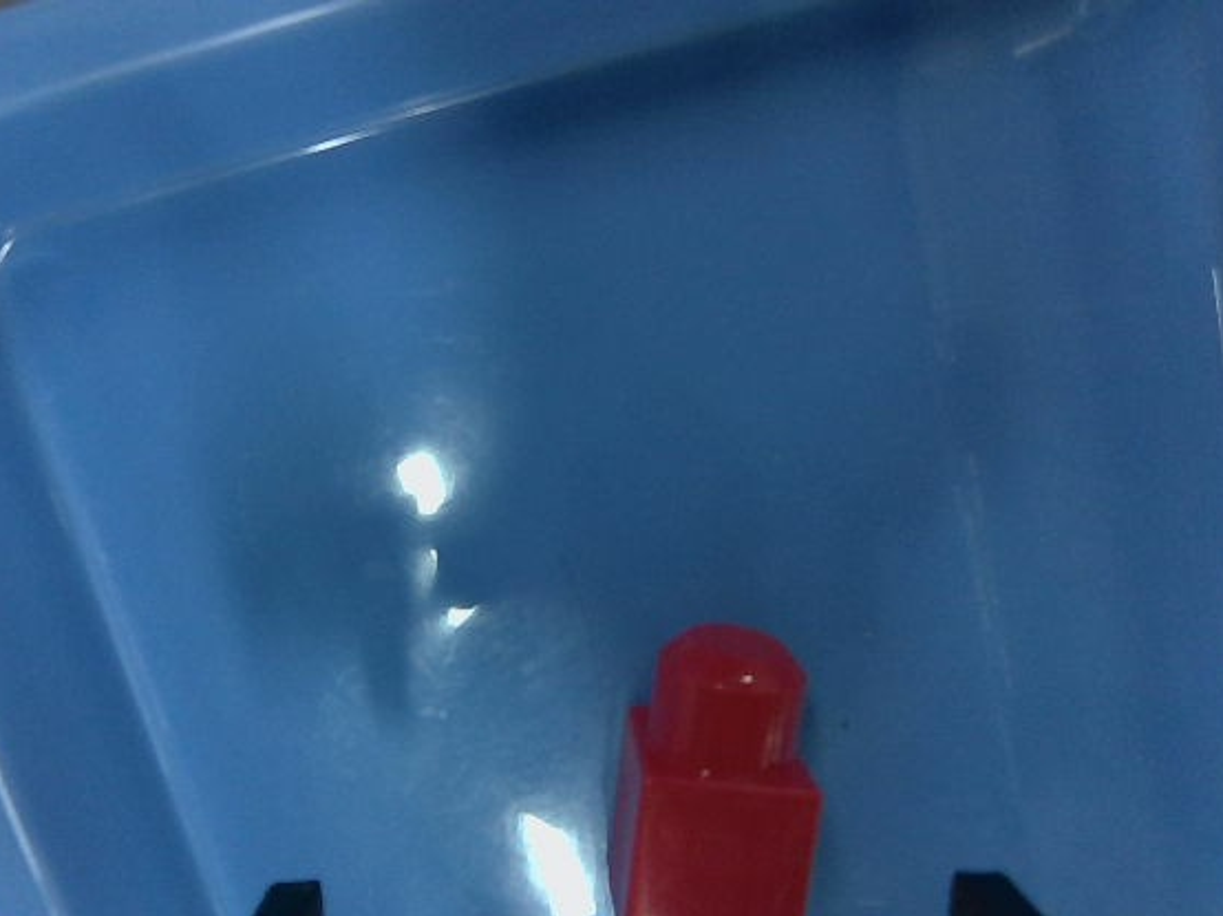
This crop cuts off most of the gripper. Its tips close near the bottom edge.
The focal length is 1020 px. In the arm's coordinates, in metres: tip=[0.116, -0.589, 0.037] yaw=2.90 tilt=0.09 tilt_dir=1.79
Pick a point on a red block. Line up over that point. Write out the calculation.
Red block: at (718, 800)
Going straight down, the gripper lands at: (617, 833)
Error right in the image ≈ 0.017 m
Error up in the image ≈ 0.008 m
Image right, in the arm's axes = (cos(yaw), sin(yaw)) = (cos(2.90), sin(2.90)) = (-0.971, 0.239)
Image up, in the arm's axes = (-sin(yaw), cos(yaw)) = (-0.239, -0.971)
Move = error right × image right + error up × image up = 0.017 × (-0.971, 0.239) + 0.008 × (-0.239, -0.971) = (-0.018, -0.004) m
Goal = tip + move = (0.116, -0.589) + (-0.018, -0.004) = (0.098, -0.593) m
Length of the move = √((-0.018)² + (-0.004)²) = 0.018 m
Lined up already (within 0.02 m)? 0.018 < 0.02, so yes
